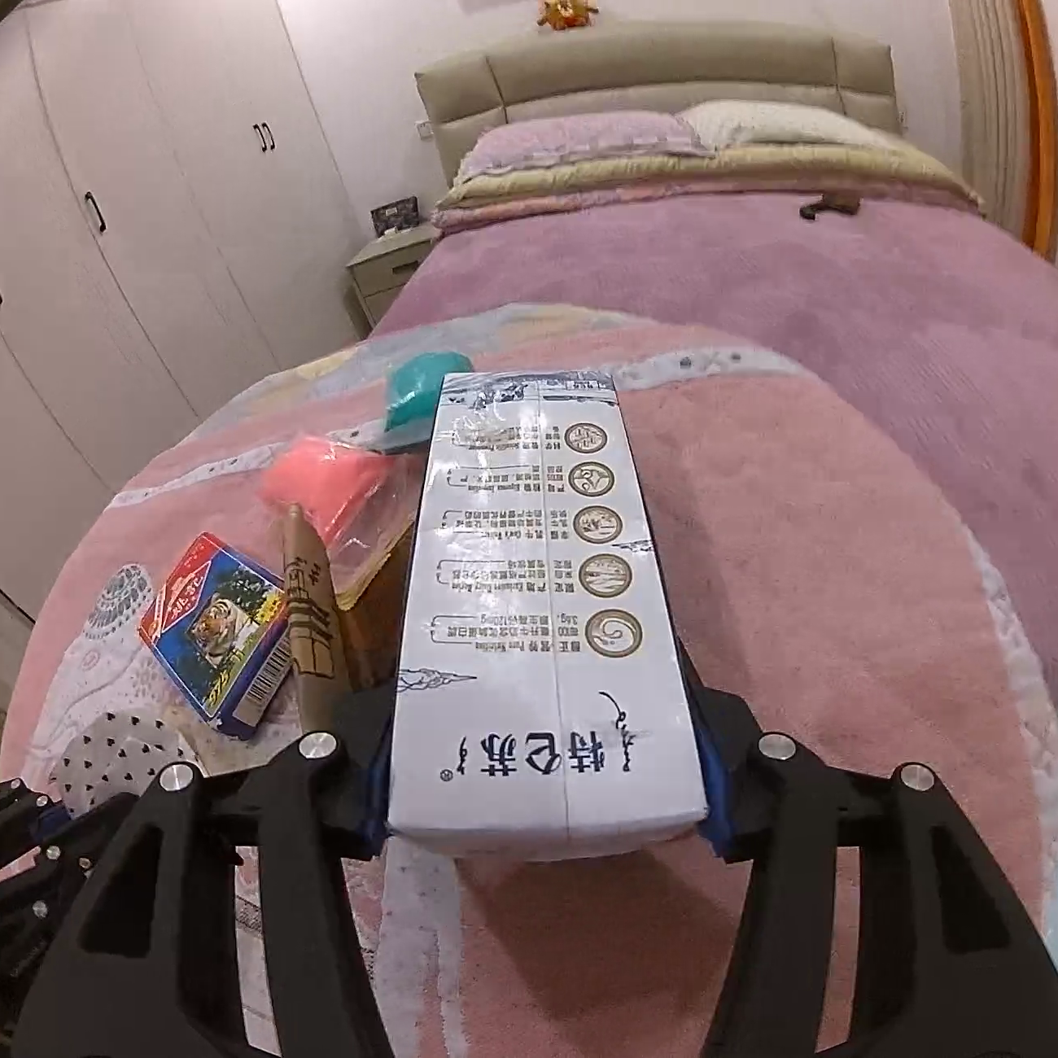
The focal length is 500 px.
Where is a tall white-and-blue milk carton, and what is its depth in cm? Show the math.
Location: (544, 611)
Edge pixels: (404, 616), (670, 616)
Size in pixels = 670 − 404 = 266 px
Physical size ≈ 5.1 cm
Distance from the camera = focal length × physical size ÷ size in pixels = 500 × 5.1 ÷ 266 = 9.6 cm
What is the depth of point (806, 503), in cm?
14.8
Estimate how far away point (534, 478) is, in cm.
11.7
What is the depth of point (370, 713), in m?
0.085
